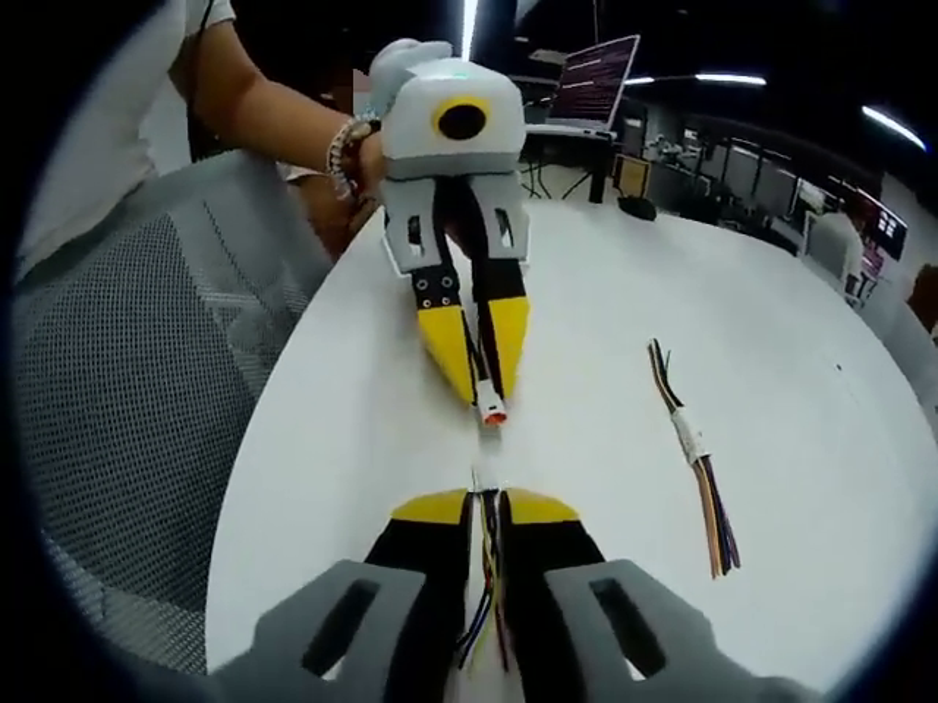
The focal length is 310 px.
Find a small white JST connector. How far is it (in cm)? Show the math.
Position in the image: (490, 406)
Endpoints: (478, 384), (498, 424)
Size in the image = sqrt((498 - 478)^2 + (424 - 384)^2) = 45 px
Actual size ≈ 2.2 cm
Depth = focal length * actual size / size in the image = 310 * 2.2 / 45 = 15.2 cm
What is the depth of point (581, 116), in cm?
48.8
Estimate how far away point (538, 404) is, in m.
0.170
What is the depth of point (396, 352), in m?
0.203
